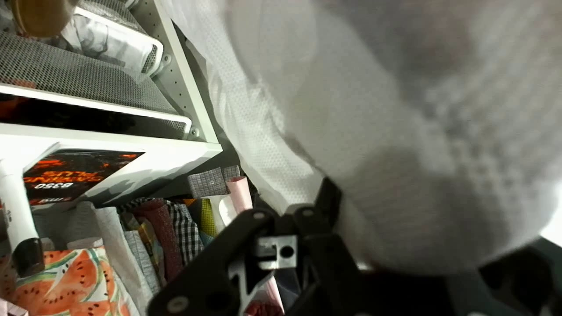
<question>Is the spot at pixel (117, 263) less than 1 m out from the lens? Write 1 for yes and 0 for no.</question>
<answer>1</answer>
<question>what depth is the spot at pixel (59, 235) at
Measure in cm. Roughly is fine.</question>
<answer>Looks like 59 cm.</answer>
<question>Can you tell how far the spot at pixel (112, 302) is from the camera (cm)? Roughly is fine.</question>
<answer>Around 50 cm.</answer>
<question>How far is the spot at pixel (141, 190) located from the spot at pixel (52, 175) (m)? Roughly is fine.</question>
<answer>About 0.24 m apart.</answer>
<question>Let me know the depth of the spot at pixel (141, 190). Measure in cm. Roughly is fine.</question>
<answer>72 cm.</answer>
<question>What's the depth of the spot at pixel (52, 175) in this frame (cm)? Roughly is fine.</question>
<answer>It's about 49 cm away.</answer>
